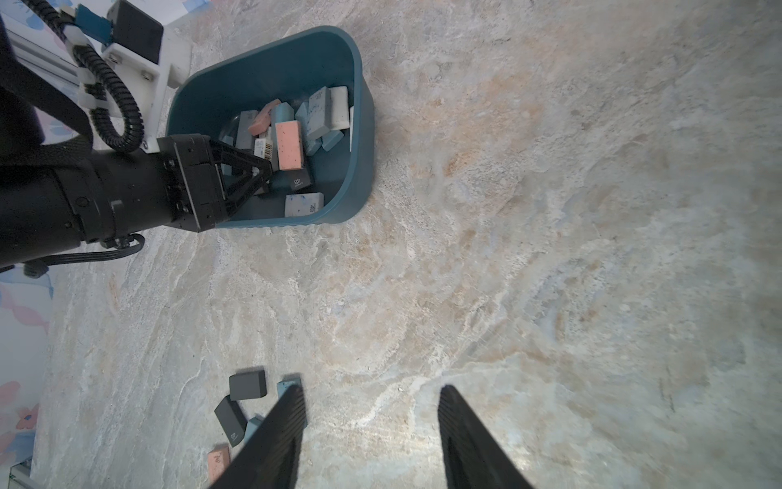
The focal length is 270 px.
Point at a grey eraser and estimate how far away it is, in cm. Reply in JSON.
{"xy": [319, 123], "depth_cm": 26.6}
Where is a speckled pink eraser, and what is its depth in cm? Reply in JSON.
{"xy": [289, 129], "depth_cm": 27.9}
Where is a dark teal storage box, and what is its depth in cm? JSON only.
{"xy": [313, 60], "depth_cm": 26.9}
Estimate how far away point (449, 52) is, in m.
0.26
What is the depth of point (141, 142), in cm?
18.9
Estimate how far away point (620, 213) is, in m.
0.20
